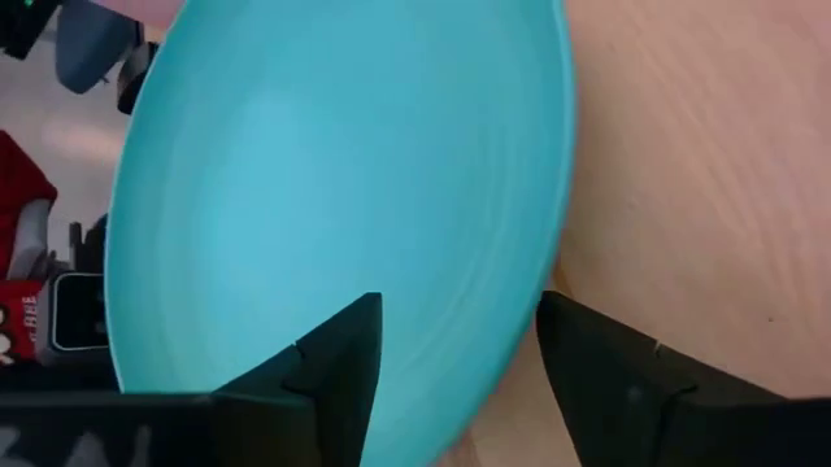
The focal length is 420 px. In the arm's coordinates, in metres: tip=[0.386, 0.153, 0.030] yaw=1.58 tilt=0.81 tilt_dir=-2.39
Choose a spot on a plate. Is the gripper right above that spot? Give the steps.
Plate: at (325, 180)
Where the gripper would land: (483, 308)
Gap right in the image ~ -0.073 m
Gap up in the image ~ 0.054 m
Image right, in the arm's axes = (cos(yaw), sin(yaw)) = (cos(1.58), sin(1.58)) = (-0.009, 1.000)
Image up, in the arm's axes = (-sin(yaw), cos(yaw)) = (-1.000, -0.009)
Move = gap right * image right + gap up * image up = -0.073 * (-0.009, 1.000) + 0.054 * (-1.000, -0.009) = (-0.053, -0.073) m
Goal = tip + move = (0.386, 0.153) + (-0.053, -0.073) = (0.333, 0.080) m
Length of the move = sqrt((-0.053)**2 + (-0.073)**2) = 0.090 m
Lined up (within 0.02 m)? 0.090 >= 0.02, so no
